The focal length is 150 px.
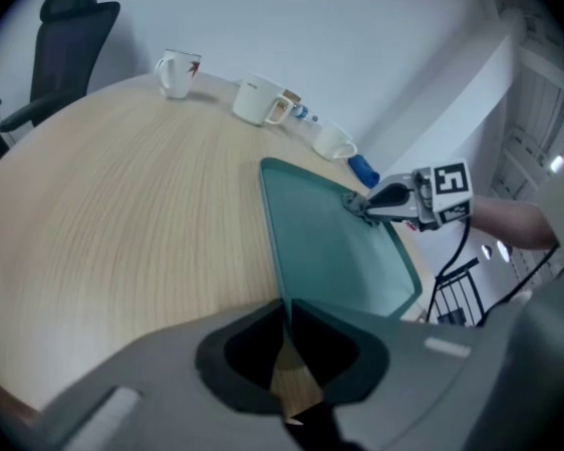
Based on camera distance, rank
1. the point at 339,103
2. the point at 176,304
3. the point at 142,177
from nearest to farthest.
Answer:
1. the point at 176,304
2. the point at 142,177
3. the point at 339,103

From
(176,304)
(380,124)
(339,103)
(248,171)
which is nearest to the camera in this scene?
(176,304)

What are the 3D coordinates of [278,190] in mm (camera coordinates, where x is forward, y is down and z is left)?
(190, -45, 4)

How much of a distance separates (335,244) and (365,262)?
5.8cm

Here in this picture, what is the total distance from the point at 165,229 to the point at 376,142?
138.4cm

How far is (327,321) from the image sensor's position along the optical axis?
7.1cm

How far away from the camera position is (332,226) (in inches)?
8.07

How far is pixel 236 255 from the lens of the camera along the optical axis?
0.113m

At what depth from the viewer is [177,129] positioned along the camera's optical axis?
0.530ft

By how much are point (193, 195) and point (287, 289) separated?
11.8 cm

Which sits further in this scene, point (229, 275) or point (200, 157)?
point (200, 157)

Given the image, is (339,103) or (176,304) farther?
(339,103)

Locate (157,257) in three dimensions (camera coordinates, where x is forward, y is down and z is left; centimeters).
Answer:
(8.0, 2.1, 8.1)

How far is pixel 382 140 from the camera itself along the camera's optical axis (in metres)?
0.949

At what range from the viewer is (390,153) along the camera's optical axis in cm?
90.5

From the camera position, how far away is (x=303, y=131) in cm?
48.7

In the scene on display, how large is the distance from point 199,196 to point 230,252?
6.1 centimetres

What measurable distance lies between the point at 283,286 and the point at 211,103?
1.279 feet

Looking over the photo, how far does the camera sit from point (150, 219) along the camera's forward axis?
0.294 ft

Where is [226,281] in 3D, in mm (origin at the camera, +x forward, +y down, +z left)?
(98, 39, 39)

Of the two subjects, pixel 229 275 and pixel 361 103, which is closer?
pixel 229 275

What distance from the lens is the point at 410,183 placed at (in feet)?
0.734
